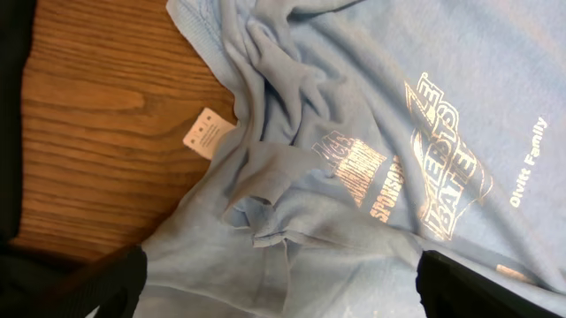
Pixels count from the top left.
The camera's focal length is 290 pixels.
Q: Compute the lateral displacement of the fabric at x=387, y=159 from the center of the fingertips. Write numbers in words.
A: Seven centimetres right.
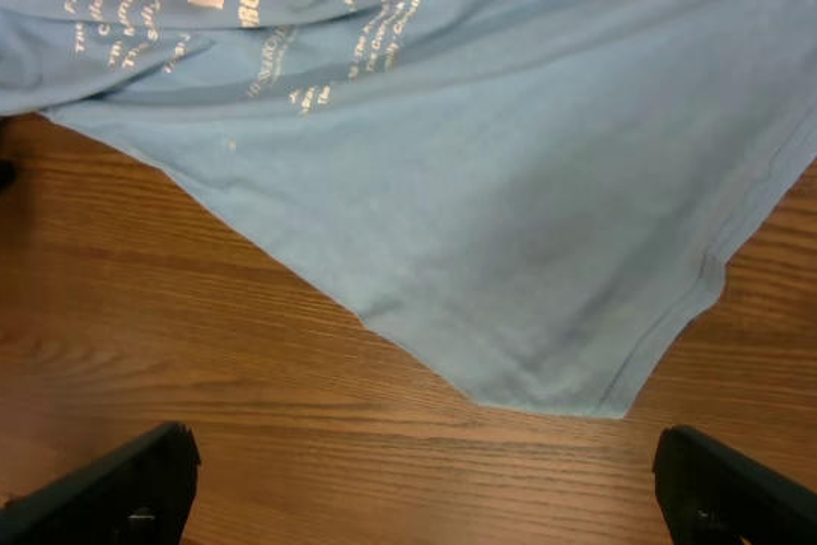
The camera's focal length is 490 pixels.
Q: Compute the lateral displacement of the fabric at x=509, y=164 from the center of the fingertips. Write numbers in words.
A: Five centimetres right.
